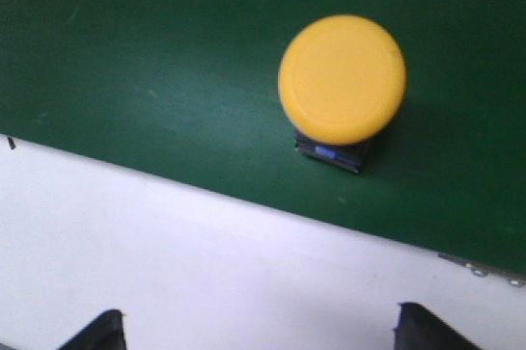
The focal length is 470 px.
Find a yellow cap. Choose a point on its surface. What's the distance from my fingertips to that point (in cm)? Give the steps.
Where the fingertips would meet: pixel (271, 343), depth: about 11.7 cm
Yellow cap: pixel (343, 70), depth: about 14.4 cm
Forward = object depth - fingertip depth = 14.4 - 11.7 = 2.7 cm
Right of the fingertips: about 2.2 cm
Down from the fingertips: about -7.5 cm
Distance = sqrt(forward^2 + right^2 + down^2) = sqrt(2.7^2 + 2.2^2 + (-7.5)^2) = 8.3 cm
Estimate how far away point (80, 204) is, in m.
0.315
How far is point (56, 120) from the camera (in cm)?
24.7
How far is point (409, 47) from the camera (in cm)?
21.3
